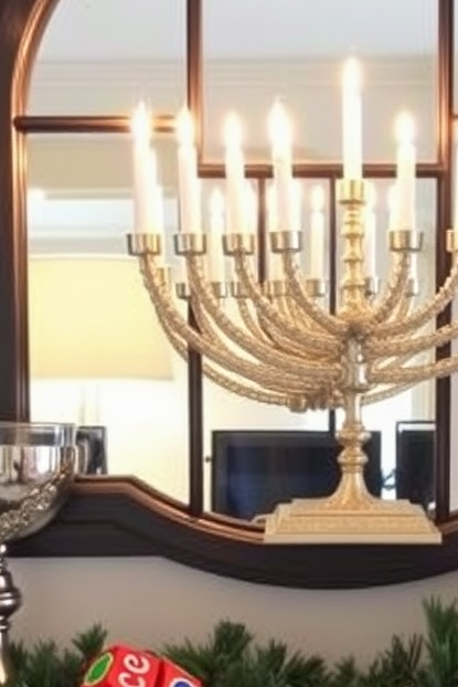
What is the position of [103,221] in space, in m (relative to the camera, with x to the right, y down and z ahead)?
(-0.10, -0.09, 0.99)

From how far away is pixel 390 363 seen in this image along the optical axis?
0.93 meters

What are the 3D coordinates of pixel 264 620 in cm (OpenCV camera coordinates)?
(3, 21, 92)

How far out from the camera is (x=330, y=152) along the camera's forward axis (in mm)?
974

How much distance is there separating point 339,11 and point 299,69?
0.05 metres

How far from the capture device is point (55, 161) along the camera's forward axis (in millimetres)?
988

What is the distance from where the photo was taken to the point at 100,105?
0.99 meters

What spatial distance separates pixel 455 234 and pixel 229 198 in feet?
0.53

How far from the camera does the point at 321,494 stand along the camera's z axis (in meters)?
0.94

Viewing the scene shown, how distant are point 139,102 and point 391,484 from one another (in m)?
0.35

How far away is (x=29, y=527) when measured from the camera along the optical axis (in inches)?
34.6

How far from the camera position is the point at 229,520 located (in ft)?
3.09

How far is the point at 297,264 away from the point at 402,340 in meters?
0.10

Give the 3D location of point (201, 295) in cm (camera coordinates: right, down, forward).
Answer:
(-2, -3, 90)

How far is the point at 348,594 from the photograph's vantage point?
0.92 meters

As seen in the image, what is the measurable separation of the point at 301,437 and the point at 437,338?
0.44 feet

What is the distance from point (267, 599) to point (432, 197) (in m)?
0.33

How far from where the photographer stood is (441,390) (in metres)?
0.94
